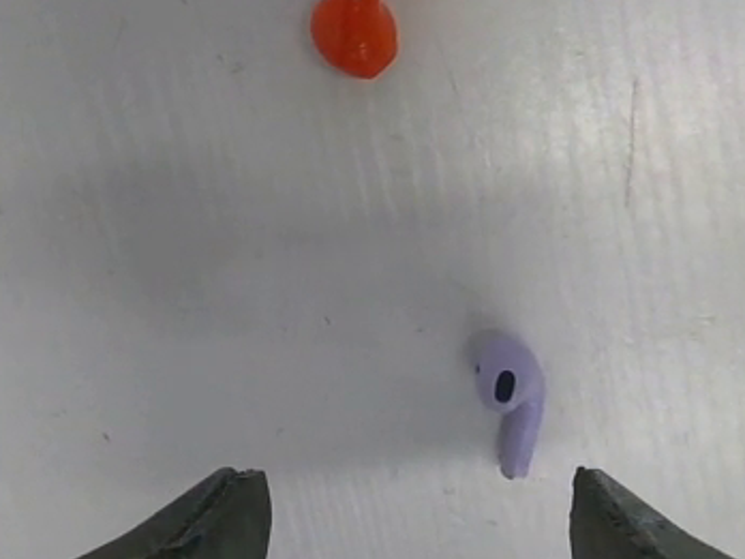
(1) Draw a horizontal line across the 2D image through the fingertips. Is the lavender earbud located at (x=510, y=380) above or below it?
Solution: Above.
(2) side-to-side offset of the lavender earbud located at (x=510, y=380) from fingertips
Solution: 0.8 in right.
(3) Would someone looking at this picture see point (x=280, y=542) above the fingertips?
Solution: No.
